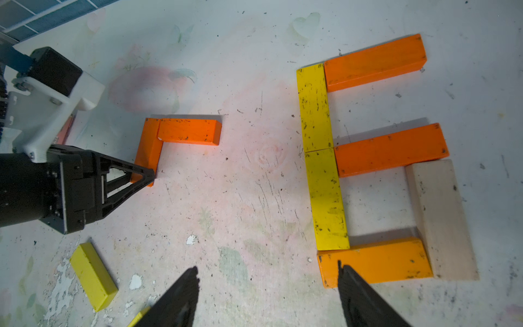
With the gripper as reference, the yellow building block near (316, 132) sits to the right.
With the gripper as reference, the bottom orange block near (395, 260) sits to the right.
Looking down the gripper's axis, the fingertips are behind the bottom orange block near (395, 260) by 5 cm.
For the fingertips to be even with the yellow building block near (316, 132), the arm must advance 13 cm.
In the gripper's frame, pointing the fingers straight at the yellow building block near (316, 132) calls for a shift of 5 cm right and 3 cm up.
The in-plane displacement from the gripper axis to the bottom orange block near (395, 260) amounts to 11 cm right and 5 cm down.
